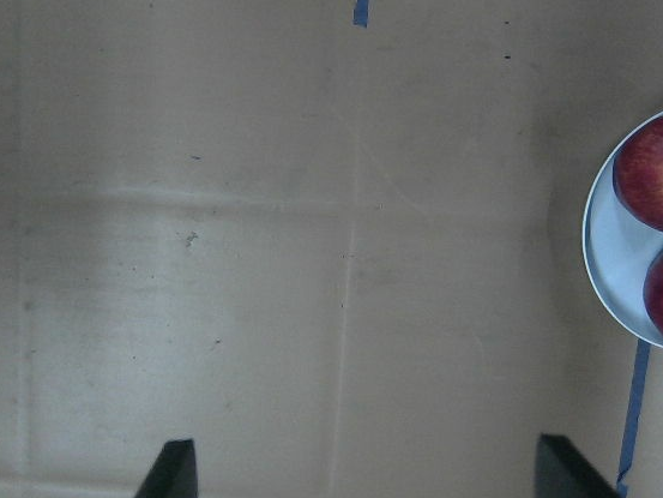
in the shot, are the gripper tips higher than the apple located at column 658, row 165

No

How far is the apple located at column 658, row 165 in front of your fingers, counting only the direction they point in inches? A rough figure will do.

8 inches

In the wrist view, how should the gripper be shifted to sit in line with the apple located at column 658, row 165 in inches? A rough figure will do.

Right 8 inches, up 4 inches

